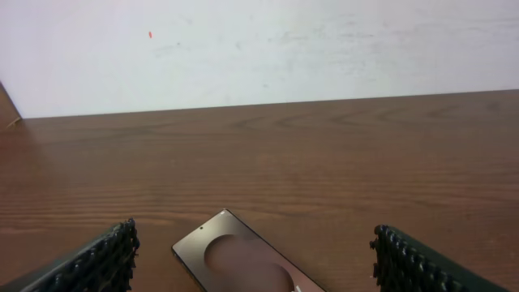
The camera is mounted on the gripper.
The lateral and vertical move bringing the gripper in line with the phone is 2.9 cm to the left and 14.3 cm down.
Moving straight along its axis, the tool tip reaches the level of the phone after 11.2 cm.
